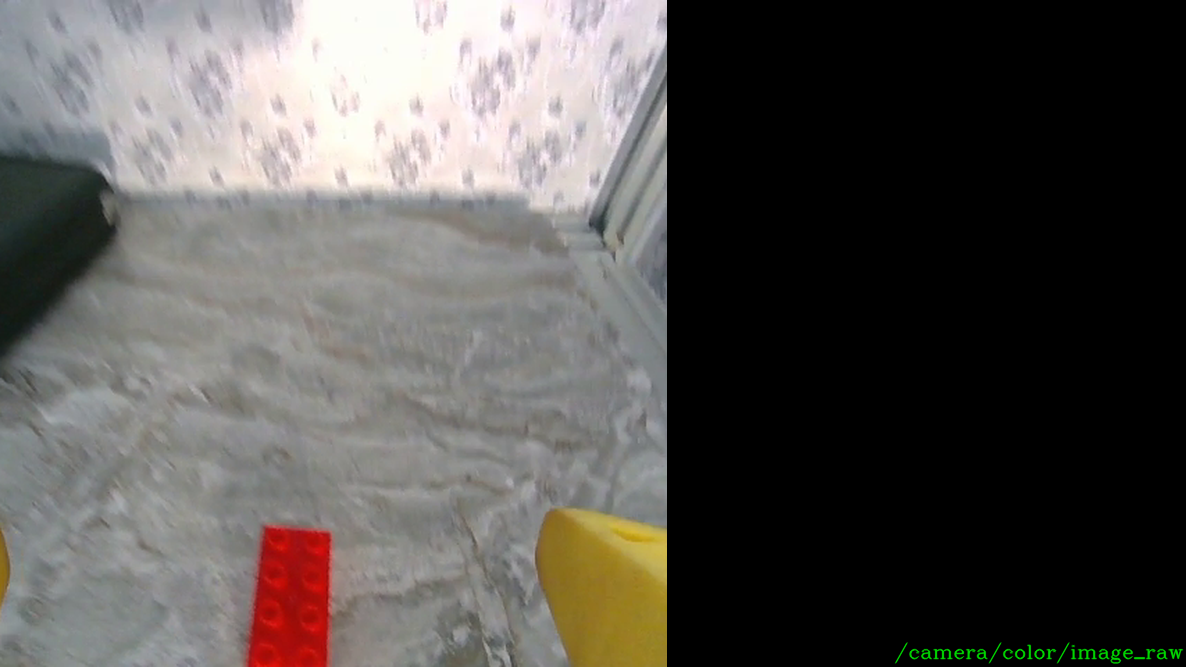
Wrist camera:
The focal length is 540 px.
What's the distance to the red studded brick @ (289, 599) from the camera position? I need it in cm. 22.2 centimetres.
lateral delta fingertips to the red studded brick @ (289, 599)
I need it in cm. Right 0.8 centimetres.
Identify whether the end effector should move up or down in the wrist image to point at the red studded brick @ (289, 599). Down.
